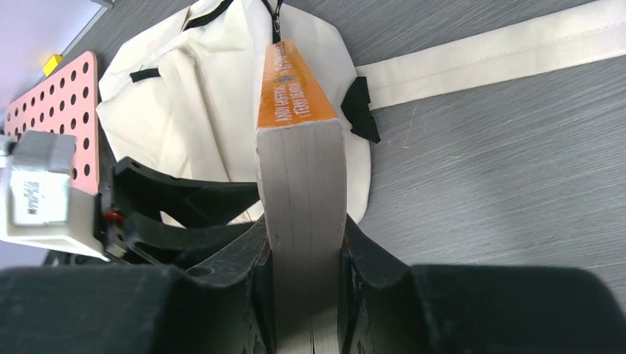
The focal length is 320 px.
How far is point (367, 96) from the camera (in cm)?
33.8
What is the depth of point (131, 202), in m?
0.23
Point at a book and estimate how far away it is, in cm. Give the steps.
Position in the image: (300, 154)
Opposite edges: (261, 199), (345, 195)
Apparent size = √((345 - 261)² + (199 - 195)²) = 84 px
Actual size ≈ 2.4 cm
Distance = focal length · actual size / apparent size = 320 · 2.4 / 84 = 9.1 cm
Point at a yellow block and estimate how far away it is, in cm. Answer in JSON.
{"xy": [51, 66], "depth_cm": 60.8}
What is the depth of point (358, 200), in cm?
34.8
